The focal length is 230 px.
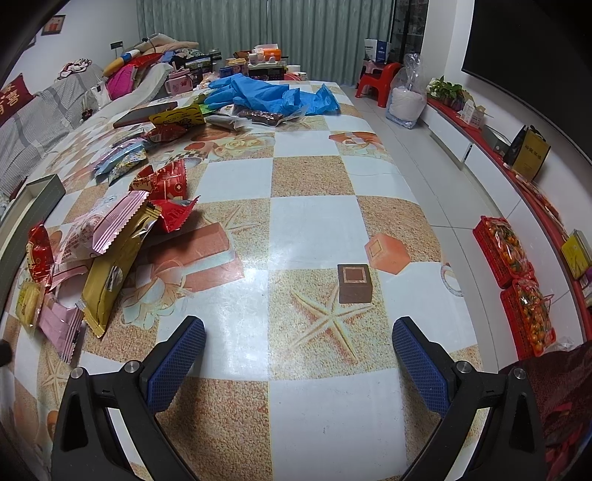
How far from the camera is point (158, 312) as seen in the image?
113 mm

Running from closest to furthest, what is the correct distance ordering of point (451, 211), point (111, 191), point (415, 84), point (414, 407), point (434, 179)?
point (414, 407) → point (111, 191) → point (451, 211) → point (434, 179) → point (415, 84)

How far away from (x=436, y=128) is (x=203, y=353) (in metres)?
2.041

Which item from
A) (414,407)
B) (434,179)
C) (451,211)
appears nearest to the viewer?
(414,407)

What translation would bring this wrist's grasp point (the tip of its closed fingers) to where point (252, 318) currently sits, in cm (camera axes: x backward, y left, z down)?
(1.4, 2.5, -0.2)

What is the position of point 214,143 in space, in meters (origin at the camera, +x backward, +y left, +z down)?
(-0.227, 0.096, -0.126)

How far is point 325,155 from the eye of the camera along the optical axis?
207 millimetres

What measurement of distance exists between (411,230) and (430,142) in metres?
1.892

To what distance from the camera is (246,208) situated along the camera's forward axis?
0.531 ft

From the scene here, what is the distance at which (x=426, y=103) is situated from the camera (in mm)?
1430

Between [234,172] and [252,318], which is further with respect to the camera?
[234,172]

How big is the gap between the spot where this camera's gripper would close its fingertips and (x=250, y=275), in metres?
0.038

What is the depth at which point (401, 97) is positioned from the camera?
1413 millimetres

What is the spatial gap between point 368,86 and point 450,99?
980mm

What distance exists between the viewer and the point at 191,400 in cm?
8.7

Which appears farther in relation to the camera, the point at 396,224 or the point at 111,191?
the point at 111,191

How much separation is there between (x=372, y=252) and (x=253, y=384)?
0.339ft

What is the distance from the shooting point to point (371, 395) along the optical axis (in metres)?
0.091

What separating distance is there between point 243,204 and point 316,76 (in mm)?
3159

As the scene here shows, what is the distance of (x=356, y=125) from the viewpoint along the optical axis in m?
0.259

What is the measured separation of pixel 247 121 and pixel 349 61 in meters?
3.079

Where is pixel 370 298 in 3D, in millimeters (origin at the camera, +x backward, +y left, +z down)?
(-122, -40, 25)

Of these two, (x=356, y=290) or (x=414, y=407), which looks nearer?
(x=414, y=407)

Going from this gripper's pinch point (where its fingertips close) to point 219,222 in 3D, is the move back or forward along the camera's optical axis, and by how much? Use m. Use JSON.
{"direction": "forward", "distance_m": 0.024}

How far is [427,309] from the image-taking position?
0.117m

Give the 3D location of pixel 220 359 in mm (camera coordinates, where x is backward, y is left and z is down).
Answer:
(-101, 39, 53)

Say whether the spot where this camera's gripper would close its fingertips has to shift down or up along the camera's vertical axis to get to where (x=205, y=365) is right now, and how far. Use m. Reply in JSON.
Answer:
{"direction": "down", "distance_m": 0.020}
